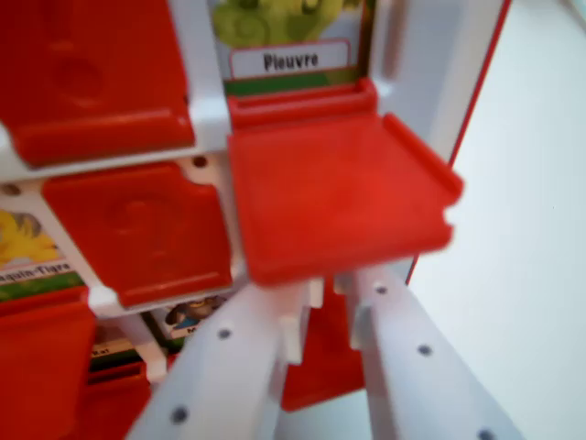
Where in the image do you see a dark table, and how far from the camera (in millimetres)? dark table not visible
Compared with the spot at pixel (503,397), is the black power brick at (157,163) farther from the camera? black power brick not found
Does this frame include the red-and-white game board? yes
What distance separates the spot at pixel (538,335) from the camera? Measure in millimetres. approx. 141 millimetres
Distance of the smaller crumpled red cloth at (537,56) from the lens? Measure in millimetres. not in the image
